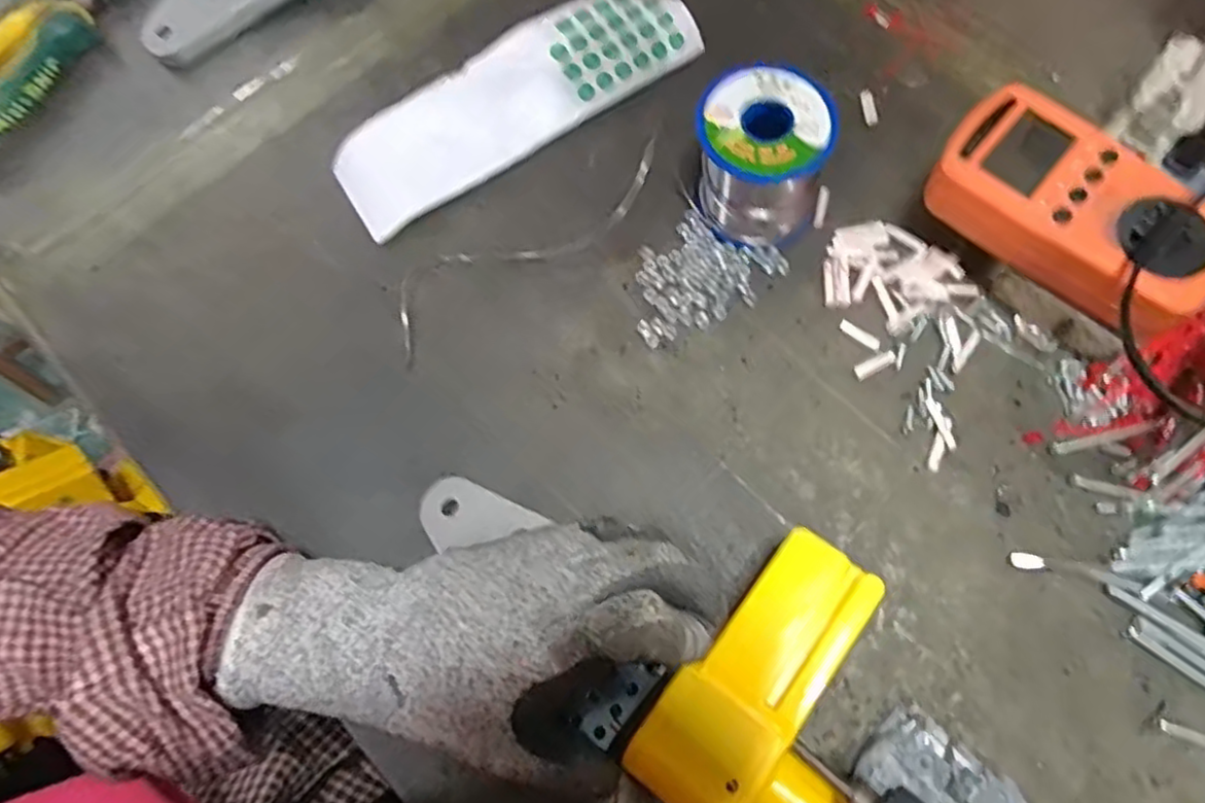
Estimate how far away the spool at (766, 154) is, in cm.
35.7
